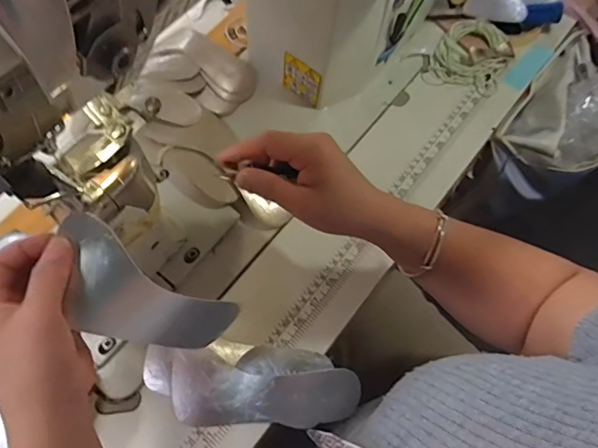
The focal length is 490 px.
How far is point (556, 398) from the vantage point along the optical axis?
262 mm

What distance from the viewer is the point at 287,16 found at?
0.472 meters

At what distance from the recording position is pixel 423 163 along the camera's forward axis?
533 mm

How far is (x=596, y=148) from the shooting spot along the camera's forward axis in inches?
22.85

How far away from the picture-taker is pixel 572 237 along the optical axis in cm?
141.1

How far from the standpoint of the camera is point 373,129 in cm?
57.8

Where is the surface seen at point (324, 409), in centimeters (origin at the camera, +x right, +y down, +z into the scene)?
(2.3, 16.7, 43.9)

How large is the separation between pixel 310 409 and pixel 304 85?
337mm

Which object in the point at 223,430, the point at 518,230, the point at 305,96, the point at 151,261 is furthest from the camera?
the point at 518,230

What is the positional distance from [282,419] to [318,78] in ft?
1.108

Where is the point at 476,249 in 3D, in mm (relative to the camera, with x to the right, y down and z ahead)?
(147, 21, 409)

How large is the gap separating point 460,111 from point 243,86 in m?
0.253

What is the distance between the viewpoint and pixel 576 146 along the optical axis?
22.77 inches

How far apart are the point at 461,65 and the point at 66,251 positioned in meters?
0.474

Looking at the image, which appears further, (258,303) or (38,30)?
(258,303)

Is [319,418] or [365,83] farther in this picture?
[365,83]

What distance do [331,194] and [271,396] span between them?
19.3cm

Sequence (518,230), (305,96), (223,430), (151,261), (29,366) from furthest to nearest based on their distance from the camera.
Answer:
1. (518,230)
2. (305,96)
3. (151,261)
4. (223,430)
5. (29,366)

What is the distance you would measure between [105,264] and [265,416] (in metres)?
0.200

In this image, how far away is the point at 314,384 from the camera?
1.443 feet

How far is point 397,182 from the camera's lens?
52.7 cm

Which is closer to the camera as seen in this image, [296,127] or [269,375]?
[269,375]

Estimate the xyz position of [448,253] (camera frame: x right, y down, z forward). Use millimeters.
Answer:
(123, 25, 404)
